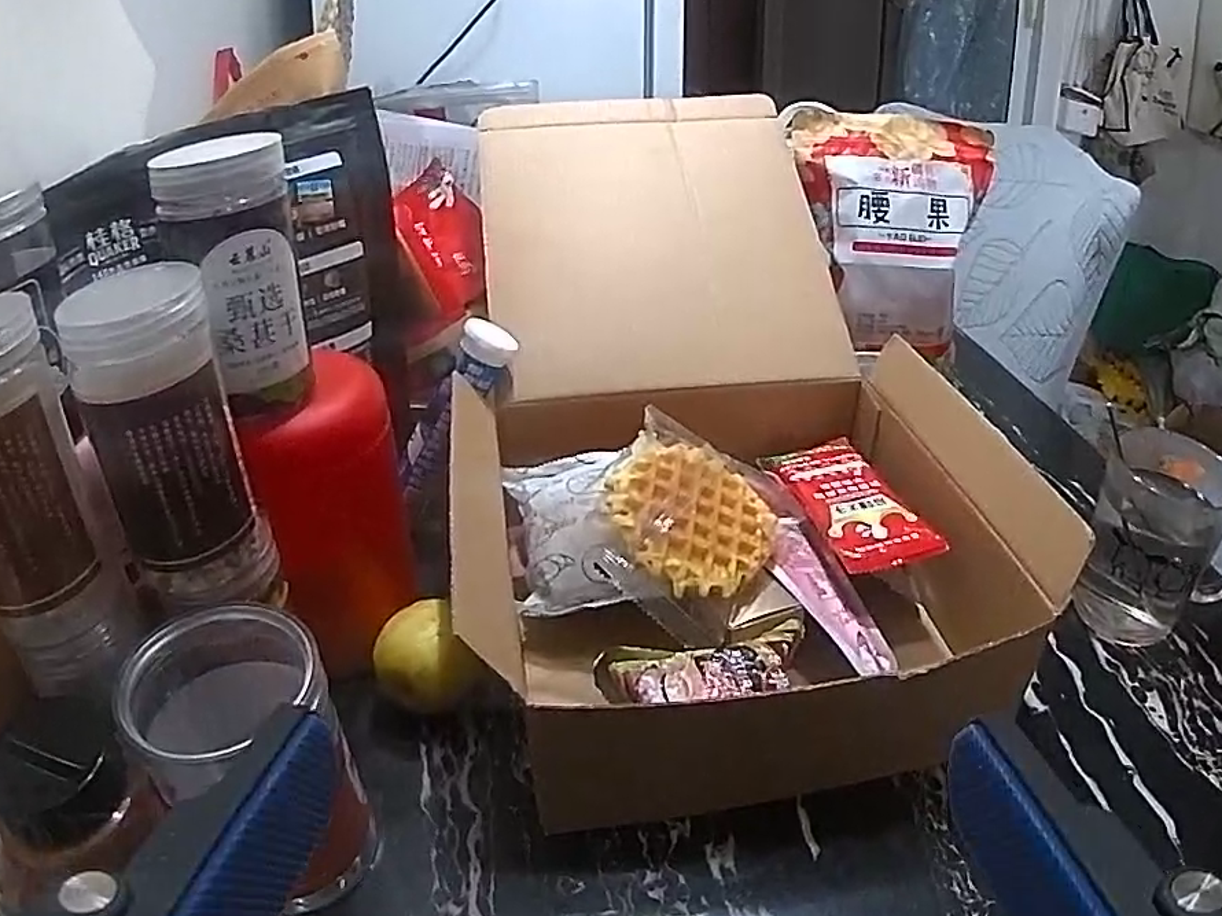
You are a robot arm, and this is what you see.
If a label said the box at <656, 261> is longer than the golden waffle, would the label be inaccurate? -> no
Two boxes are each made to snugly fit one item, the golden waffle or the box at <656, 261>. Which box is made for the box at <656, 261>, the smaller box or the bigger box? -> the bigger box
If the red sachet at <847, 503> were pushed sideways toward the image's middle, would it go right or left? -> left
